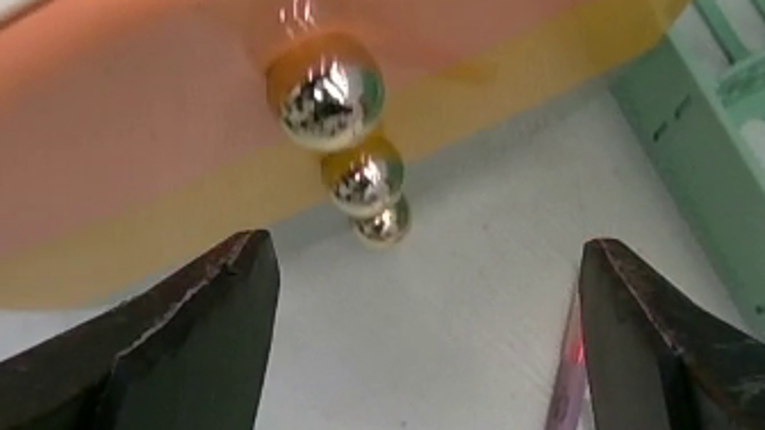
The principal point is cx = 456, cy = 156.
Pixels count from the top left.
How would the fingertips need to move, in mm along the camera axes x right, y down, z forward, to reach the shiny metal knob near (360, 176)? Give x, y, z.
-20, -11, 92

